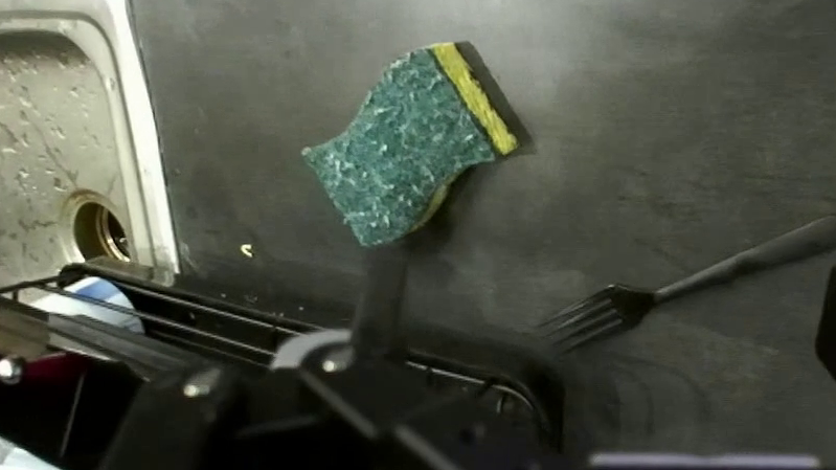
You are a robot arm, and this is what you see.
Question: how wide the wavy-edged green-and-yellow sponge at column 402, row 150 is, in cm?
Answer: About 6.8 cm.

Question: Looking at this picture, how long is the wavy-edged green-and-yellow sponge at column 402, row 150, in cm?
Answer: Around 11.7 cm long.

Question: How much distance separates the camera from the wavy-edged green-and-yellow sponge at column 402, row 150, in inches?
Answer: 16.2 in, roughly.

